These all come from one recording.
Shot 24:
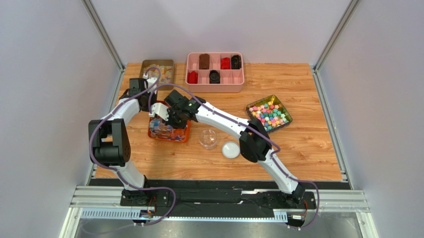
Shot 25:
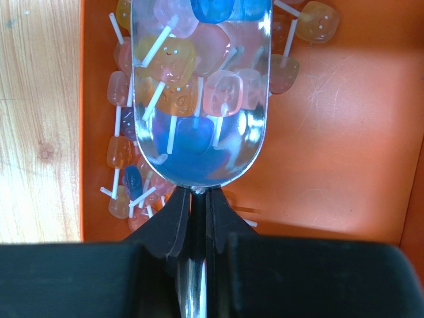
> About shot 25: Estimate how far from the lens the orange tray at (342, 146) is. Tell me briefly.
Roughly 19.5 centimeters.
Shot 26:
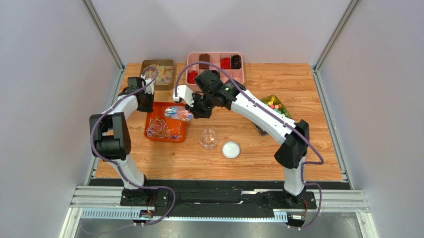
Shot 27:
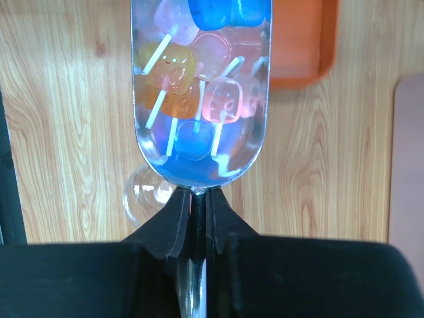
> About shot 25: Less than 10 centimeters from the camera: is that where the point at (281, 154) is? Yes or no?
No.
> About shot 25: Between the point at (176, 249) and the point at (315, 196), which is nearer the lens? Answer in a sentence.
The point at (176, 249) is in front.
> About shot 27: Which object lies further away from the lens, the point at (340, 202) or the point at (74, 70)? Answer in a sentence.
I think the point at (340, 202).
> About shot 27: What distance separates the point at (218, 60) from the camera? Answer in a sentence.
It's 10.8 centimeters away.
